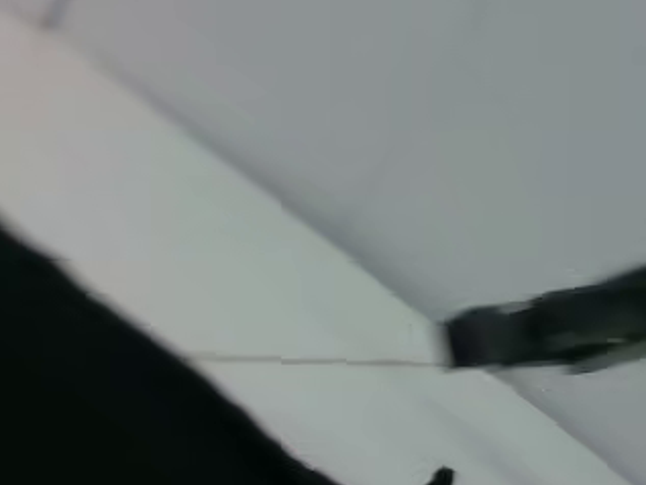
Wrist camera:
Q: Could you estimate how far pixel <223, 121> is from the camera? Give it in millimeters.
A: 1078
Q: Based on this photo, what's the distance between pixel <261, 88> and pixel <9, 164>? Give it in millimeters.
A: 341
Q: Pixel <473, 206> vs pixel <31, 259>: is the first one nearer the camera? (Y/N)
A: N.
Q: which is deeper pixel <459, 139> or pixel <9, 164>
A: pixel <459, 139>
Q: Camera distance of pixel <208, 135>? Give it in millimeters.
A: 1084
